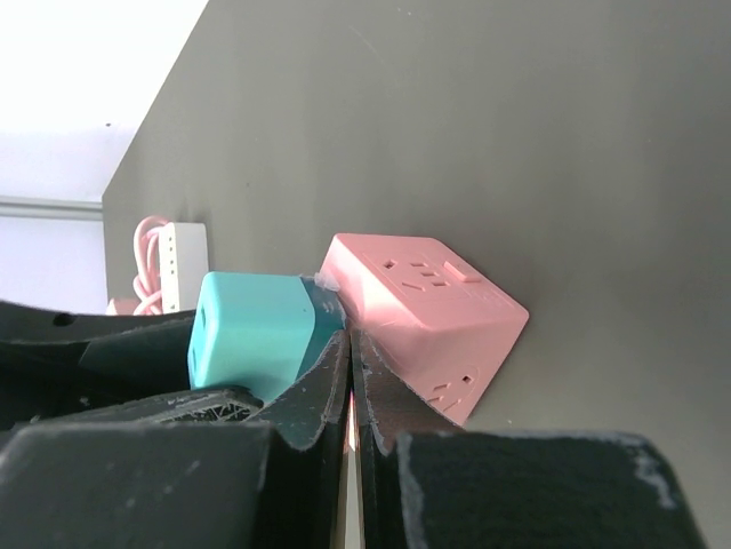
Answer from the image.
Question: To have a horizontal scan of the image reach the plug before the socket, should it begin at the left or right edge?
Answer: left

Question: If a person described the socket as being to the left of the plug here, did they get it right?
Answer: no

